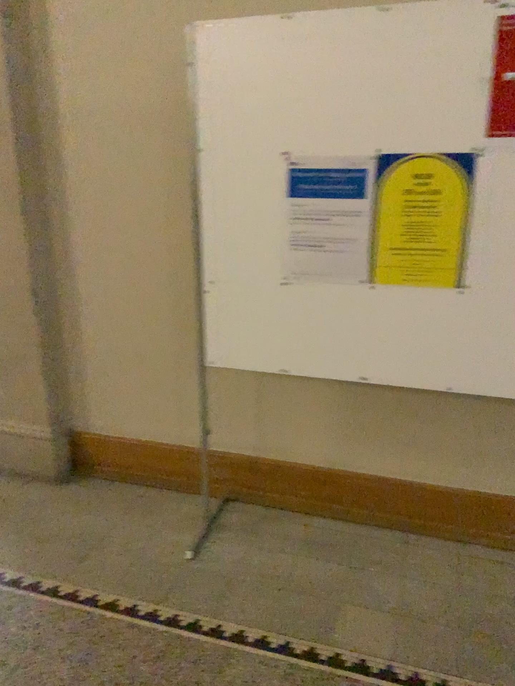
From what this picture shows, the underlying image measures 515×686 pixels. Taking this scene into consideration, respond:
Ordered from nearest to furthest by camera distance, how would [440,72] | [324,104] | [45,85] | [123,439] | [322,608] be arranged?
[440,72]
[324,104]
[322,608]
[45,85]
[123,439]

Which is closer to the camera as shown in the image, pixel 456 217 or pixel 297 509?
pixel 456 217

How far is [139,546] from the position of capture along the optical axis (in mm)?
2299

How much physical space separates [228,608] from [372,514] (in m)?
0.77

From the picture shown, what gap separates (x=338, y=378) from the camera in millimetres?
2074

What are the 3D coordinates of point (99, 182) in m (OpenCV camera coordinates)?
(-0.68, -0.66, 2.44)

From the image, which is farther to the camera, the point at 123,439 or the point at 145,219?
the point at 123,439

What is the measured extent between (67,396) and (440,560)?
6.09 feet

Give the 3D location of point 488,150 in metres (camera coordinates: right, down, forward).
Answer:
(0.70, -0.56, 1.71)

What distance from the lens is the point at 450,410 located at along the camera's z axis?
2.25 meters

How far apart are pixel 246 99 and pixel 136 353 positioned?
1256 millimetres

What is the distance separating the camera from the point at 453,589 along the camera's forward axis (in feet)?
6.76

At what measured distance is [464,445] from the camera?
2268mm

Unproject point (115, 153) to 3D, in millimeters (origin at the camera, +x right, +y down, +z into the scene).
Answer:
(-592, -767, 2379)

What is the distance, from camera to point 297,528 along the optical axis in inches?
94.7

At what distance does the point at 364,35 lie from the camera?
173 centimetres

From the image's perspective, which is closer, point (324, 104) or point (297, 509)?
point (324, 104)

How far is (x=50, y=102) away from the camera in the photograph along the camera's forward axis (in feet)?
7.86

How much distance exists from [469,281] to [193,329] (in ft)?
3.91

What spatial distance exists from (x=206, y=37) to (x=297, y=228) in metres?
0.69

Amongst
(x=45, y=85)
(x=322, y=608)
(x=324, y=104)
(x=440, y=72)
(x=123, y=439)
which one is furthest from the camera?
(x=123, y=439)

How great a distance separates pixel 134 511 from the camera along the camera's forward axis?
2529mm

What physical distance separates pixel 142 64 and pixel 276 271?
102 cm
